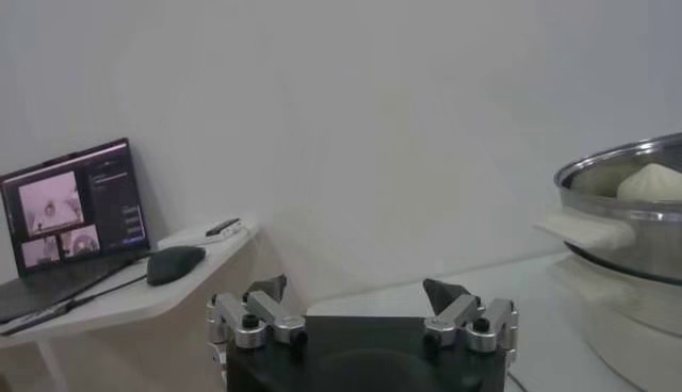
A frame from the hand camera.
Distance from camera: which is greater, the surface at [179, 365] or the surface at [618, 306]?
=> the surface at [179, 365]
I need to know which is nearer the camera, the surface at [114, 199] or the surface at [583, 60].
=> the surface at [583, 60]
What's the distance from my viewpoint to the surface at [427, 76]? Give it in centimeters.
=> 65.5 centimeters
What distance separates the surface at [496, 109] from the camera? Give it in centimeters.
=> 64.9 centimeters
